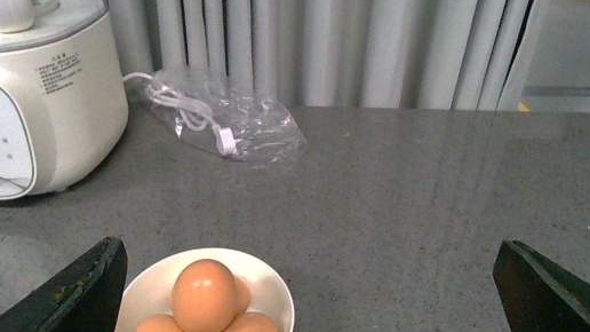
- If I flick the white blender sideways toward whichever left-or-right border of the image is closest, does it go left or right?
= left
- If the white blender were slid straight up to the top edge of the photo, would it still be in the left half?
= yes
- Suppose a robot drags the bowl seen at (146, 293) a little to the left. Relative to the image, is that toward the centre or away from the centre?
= away from the centre
